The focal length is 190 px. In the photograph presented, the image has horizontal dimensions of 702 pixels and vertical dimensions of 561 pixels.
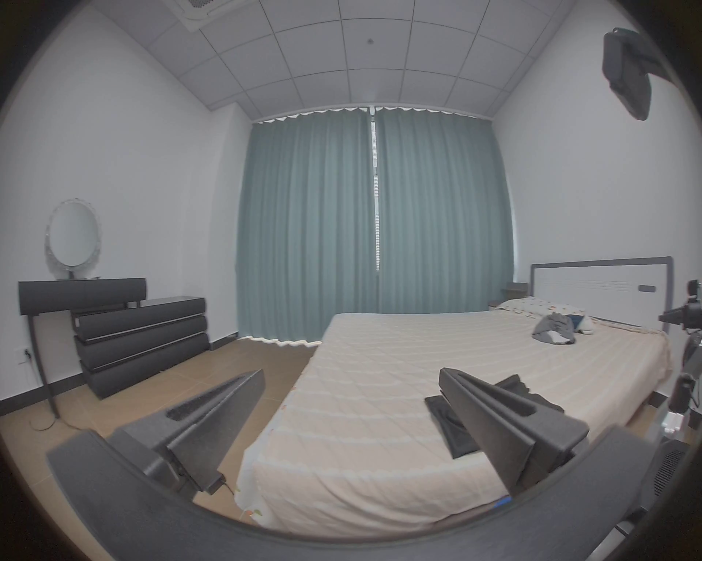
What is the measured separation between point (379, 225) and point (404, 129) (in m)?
1.313

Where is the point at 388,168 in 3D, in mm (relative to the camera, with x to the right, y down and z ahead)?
(432, -1246, 1908)

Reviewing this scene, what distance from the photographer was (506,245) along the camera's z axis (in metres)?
1.824

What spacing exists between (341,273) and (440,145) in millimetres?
1949

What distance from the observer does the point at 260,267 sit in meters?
2.056

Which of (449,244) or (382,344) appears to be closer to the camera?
(382,344)

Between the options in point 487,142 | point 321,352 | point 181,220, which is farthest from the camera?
point 487,142

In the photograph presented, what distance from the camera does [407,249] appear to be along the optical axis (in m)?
1.917

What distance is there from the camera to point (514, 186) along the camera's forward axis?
5.464ft

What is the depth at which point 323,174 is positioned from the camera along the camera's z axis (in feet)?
6.483

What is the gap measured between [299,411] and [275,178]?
2.375 meters

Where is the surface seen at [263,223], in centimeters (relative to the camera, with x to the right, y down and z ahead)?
(-99.9, -66.2, 204.6)

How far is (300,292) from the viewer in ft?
6.647

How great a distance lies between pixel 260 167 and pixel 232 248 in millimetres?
1088

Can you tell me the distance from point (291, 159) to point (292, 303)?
171.8 centimetres

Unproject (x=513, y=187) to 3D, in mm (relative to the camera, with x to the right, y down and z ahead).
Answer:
(1970, -1119, 1684)

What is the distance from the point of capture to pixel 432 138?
1858mm

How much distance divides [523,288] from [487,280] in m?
0.423

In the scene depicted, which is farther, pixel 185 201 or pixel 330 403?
pixel 185 201

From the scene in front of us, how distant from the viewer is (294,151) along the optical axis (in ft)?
6.559

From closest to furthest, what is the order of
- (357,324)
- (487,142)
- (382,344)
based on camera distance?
(382,344)
(357,324)
(487,142)

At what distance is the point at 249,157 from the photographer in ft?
6.726

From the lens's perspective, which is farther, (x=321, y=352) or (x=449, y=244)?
(x=449, y=244)
